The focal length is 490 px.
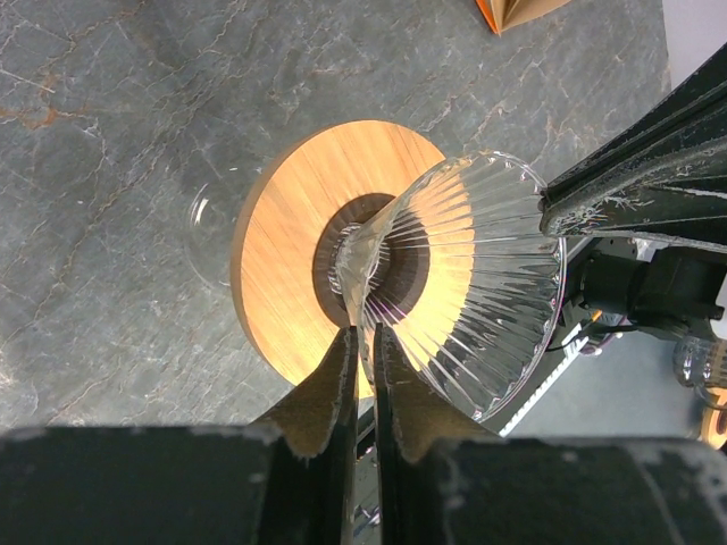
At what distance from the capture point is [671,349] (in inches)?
28.99

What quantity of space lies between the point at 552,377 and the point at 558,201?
0.443 m

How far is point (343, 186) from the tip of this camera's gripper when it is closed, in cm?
7.0

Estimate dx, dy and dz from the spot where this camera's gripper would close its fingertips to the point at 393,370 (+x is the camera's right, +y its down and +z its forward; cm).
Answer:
(0.5, 0.2, -4.5)

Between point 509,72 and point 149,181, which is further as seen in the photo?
point 509,72

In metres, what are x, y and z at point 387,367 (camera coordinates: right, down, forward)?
(0.005, 0.021, 0.106)

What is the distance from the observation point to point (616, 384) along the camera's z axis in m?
0.656

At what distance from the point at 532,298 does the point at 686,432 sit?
33.57 inches

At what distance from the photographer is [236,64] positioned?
304 mm

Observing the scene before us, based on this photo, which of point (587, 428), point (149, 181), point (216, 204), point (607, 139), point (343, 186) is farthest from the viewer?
point (587, 428)

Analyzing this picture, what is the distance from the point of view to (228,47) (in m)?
0.300

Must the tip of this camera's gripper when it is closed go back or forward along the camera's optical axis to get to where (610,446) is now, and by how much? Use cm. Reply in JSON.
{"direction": "back", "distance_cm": 11.6}

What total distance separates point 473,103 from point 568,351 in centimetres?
31.7

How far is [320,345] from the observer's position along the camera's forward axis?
0.201m

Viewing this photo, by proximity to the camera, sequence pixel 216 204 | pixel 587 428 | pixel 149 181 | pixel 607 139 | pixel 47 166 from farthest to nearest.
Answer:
pixel 587 428 > pixel 607 139 > pixel 216 204 > pixel 149 181 > pixel 47 166

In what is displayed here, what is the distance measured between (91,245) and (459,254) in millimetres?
206

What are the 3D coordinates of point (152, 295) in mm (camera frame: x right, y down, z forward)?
(-128, 14, 301)

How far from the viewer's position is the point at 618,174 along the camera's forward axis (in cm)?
15.6

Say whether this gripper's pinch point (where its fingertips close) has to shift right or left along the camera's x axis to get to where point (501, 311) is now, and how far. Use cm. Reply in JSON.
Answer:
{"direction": "right", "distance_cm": 5.6}

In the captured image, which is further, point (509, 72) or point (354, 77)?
point (509, 72)

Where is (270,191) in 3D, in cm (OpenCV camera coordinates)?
(-3.3, -2.9, 17.9)

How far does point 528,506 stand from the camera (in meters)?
0.030

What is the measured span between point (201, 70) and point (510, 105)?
280mm

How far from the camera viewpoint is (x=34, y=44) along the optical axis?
0.247 m

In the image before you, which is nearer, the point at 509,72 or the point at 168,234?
the point at 168,234

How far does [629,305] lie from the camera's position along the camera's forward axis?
49.8cm

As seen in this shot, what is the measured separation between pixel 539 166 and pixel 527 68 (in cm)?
9.3
